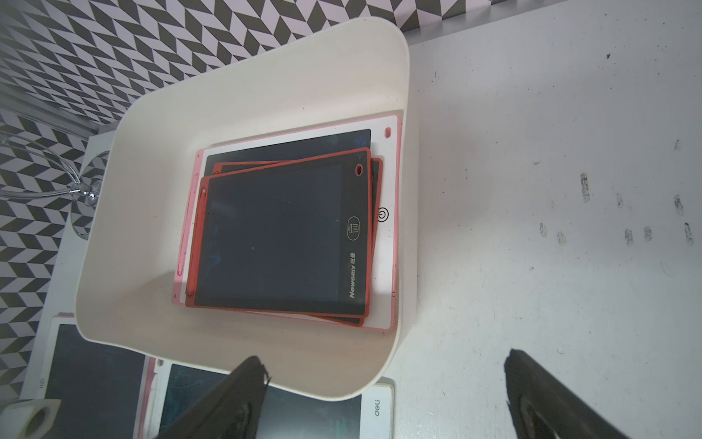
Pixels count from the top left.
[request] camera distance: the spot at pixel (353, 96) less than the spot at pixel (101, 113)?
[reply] yes
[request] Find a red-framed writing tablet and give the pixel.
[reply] (280, 236)
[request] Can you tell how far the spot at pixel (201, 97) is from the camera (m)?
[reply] ~0.279 m
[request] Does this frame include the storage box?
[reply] yes
